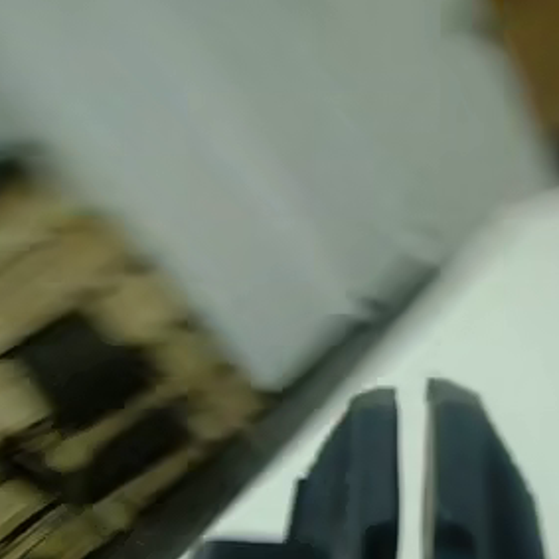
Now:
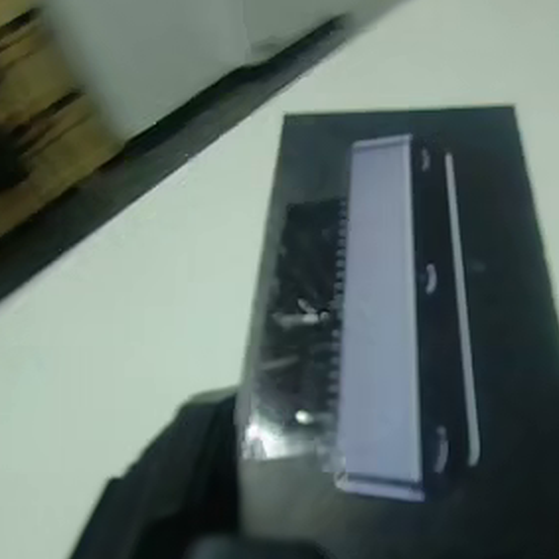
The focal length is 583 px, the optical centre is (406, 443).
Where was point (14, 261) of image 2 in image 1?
[175, 506]
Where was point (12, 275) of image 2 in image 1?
[173, 518]
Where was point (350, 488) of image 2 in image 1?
out of view
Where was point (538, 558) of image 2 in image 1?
moved
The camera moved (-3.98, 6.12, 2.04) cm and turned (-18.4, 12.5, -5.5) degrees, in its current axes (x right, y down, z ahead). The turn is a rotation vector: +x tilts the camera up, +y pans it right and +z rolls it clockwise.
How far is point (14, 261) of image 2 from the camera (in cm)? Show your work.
Same point in image 1: (175, 506)
Lens distortion: small
Corrected for the turn = (175, 506) rotated by (18.4, -12.5, 5.5) degrees = (6, 279)
Disparity in y = 279 - 261 = 18 px
Pixels from centre = 279 - 443 = -164 px
Depth = (focal length * move down - pixels from centre * move ahead) / disparity = (583 * 6.12 - (-164) * 2.04) / 18 = (3567.96 - (-334.56)) / 18 = 3902.52 / 18 = 216.8 cm
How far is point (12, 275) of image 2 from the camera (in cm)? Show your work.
Same point in image 1: (173, 518)
Lens distortion: small
Corrected for the turn = (173, 518) rotated by (18.4, -12.5, 5.5) degrees = (4, 293)
Disparity in y = 293 - 275 = 18 px
Pixels from centre = 293 - 443 = -150 px
Depth = (focal length * move down - pixels from centre * move ahead) / disparity = (583 * 6.12 - (-150) * 2.04) / 18 = (3567.96 - (-306)) / 18 = 3873.96 / 18 = 215.2 cm
